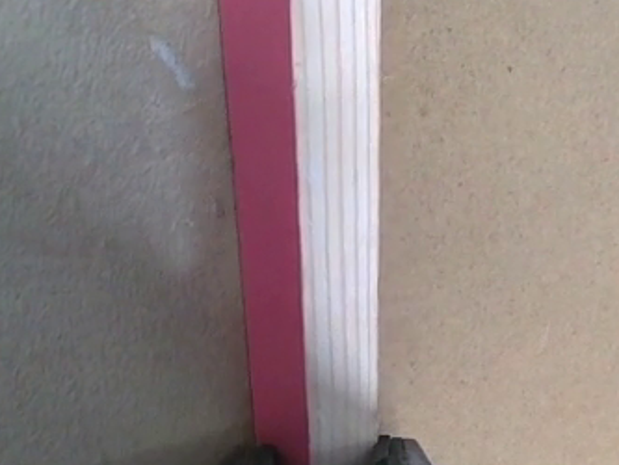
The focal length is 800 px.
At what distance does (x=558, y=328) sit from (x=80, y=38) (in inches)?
4.94

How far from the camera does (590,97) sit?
0.163 metres

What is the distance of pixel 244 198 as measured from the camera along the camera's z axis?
12.8cm

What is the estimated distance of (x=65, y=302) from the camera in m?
0.120

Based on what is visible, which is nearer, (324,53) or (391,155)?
(324,53)

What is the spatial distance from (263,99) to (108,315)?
40 millimetres

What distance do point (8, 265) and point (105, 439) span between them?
1.37 inches

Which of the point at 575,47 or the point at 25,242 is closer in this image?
the point at 25,242

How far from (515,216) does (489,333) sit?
2.7 cm

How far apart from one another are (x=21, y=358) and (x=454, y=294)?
0.270 feet

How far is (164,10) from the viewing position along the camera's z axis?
0.115 meters

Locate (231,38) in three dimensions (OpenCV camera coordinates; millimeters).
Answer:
(-11, -27, 119)

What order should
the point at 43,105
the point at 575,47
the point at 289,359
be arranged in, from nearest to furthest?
the point at 43,105 < the point at 289,359 < the point at 575,47

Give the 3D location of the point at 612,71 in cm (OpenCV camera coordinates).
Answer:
(6.3, -3.3, 16.4)

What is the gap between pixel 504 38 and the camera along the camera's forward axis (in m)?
0.145

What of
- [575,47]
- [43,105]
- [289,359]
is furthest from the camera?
[575,47]

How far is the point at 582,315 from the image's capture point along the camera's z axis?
188 millimetres

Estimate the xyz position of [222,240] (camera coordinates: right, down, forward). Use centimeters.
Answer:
(-1.4, 0.2, 13.1)

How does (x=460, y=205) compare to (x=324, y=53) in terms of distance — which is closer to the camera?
(x=324, y=53)

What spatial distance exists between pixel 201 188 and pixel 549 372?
4.15 inches

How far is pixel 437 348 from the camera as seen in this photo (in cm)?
16.3

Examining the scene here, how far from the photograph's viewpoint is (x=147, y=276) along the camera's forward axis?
126 millimetres

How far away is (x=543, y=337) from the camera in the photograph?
18.2cm
